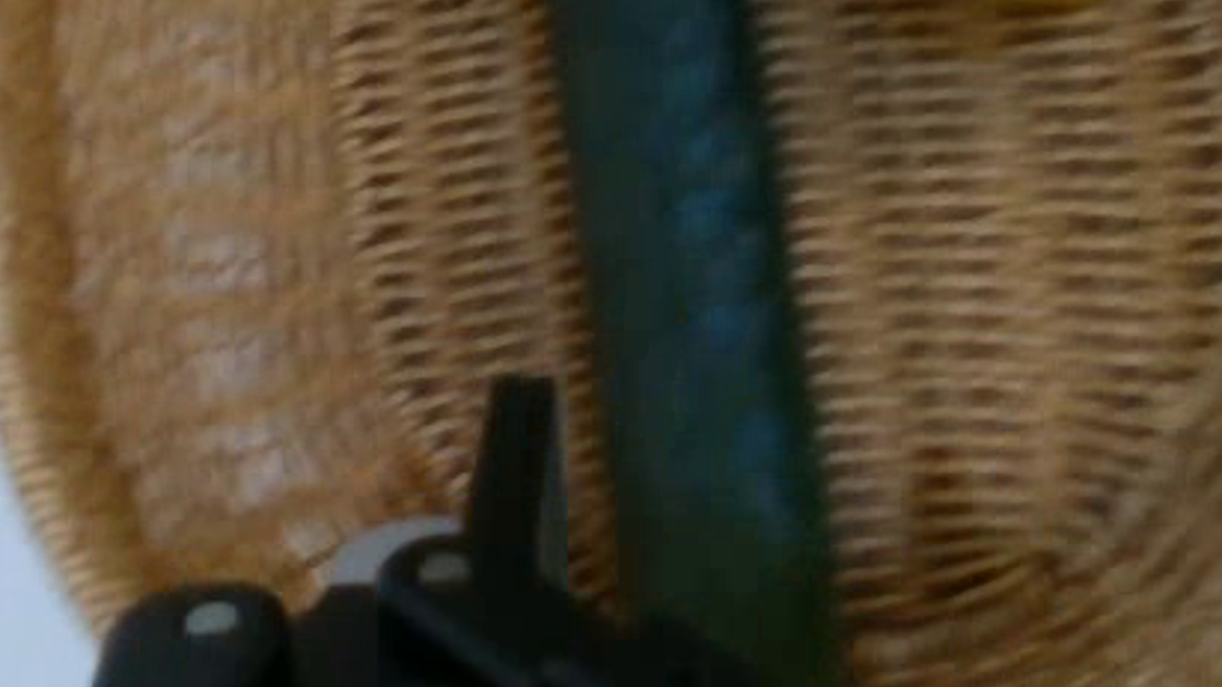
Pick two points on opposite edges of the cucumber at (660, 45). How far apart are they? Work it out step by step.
True span ~ 3.4 cm
Endpoints: (557, 59), (752, 33)
Span in pixels = sqrt((752 - 557)**2 + (59 - 33)**2) = 197 px
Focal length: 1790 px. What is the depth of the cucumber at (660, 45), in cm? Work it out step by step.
Distance from the camera = focal length * true span / span in pixels = 1790 * 3.4 / 197 = 30.9 cm
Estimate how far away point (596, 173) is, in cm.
30.9
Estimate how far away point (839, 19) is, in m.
0.349
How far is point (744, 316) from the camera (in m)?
0.300
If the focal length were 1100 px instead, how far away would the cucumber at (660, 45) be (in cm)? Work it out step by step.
Distance from the camera = focal length * true span / span in pixels = 1100 * 3.4 / 197 = 19.0 cm
